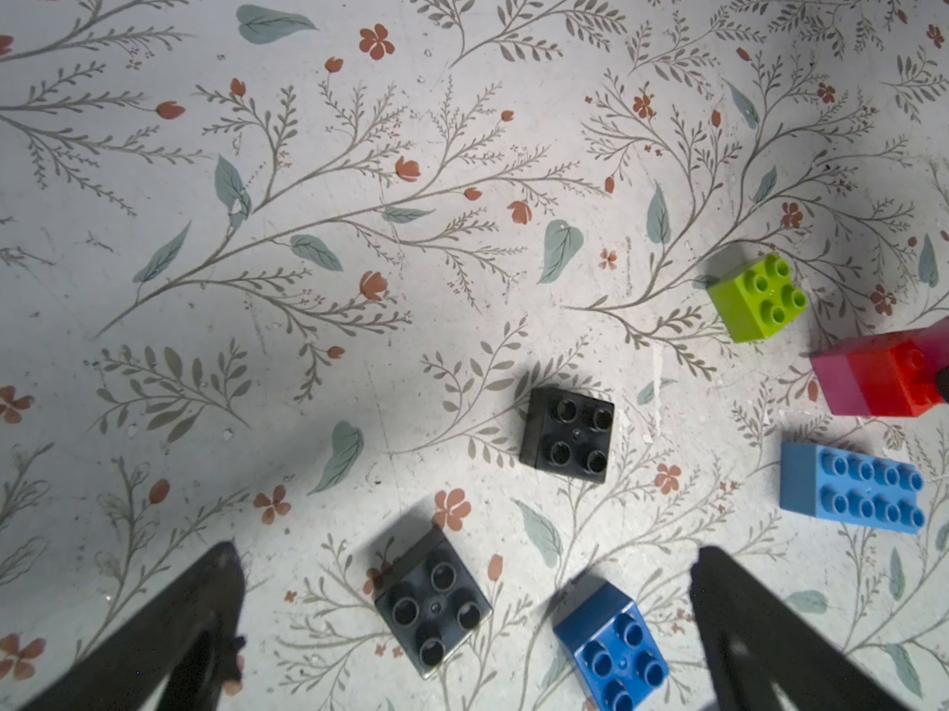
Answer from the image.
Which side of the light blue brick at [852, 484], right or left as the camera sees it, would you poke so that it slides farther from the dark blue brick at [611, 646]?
left
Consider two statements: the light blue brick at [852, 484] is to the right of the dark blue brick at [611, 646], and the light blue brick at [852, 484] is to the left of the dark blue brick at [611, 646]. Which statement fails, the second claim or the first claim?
the second claim
